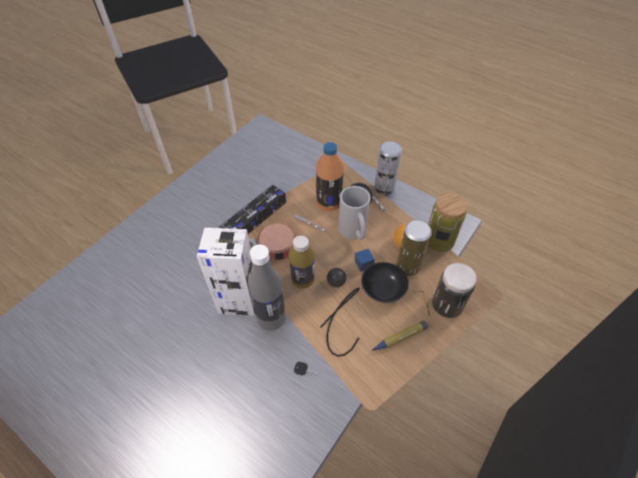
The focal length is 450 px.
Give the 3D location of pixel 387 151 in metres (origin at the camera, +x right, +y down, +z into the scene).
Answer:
(0.158, -0.200, 1.042)

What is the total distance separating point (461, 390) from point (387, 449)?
352 millimetres

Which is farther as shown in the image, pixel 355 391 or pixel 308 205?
pixel 308 205

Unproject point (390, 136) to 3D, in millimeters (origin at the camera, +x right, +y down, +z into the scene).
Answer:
(398, -572, 2538)

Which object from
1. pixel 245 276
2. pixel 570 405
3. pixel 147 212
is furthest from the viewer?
pixel 147 212

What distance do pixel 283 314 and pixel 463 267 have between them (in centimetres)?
36.2

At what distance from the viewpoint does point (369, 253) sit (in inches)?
39.08

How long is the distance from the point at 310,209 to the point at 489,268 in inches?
47.05

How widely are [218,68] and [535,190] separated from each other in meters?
1.665

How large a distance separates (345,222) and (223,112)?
190.0cm

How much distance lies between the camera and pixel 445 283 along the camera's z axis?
0.862 metres

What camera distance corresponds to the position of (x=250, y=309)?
91.8 cm

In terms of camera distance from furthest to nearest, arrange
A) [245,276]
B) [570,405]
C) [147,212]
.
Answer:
1. [147,212]
2. [570,405]
3. [245,276]

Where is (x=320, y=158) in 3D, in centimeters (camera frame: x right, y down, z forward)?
(0.3, -17.9, 101.6)

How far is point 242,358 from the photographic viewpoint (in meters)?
0.883

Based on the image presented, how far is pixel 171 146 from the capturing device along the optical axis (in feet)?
8.184

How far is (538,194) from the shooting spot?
2.268m

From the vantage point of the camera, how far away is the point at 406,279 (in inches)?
37.68

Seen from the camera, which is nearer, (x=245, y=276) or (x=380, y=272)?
(x=245, y=276)

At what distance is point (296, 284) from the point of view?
3.192 ft

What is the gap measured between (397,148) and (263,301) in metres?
0.483

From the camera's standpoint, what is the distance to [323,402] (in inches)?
32.71

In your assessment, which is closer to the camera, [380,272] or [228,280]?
[228,280]
